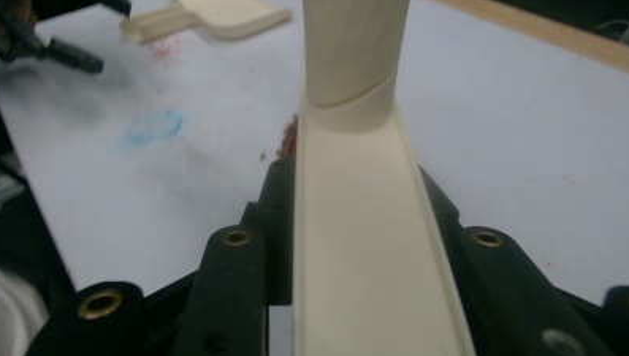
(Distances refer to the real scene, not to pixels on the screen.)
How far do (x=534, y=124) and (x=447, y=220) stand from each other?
11.08 inches

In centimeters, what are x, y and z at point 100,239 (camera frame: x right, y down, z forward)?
(-15.0, 4.3, 24.1)

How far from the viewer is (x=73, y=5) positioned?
0.451 meters

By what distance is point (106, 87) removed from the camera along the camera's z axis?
354 millimetres

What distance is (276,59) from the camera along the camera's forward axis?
1.245ft

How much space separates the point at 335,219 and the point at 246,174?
0.205 meters

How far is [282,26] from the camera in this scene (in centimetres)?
42.5

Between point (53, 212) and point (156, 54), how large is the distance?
0.711 feet

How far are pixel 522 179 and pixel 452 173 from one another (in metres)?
0.053

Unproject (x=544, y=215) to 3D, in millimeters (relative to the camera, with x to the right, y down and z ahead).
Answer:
(163, 27, 244)

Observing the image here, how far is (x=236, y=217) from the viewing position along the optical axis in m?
0.249

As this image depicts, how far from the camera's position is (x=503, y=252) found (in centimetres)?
6.8

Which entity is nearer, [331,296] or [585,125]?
[331,296]

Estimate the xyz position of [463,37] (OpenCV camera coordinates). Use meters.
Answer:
(0.174, -0.165, 0.399)

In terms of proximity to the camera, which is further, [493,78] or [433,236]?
[493,78]

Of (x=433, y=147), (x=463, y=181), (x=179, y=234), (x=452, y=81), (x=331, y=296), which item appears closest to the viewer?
(x=331, y=296)

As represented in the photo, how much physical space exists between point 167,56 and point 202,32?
0.191 feet

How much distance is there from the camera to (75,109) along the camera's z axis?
1.093 feet

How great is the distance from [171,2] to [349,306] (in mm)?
527

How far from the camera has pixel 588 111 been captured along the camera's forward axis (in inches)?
12.29

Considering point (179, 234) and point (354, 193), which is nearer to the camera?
point (354, 193)

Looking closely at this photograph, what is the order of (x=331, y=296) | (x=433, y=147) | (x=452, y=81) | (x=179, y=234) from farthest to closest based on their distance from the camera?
(x=452, y=81)
(x=433, y=147)
(x=179, y=234)
(x=331, y=296)

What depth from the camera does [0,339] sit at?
8.56 inches
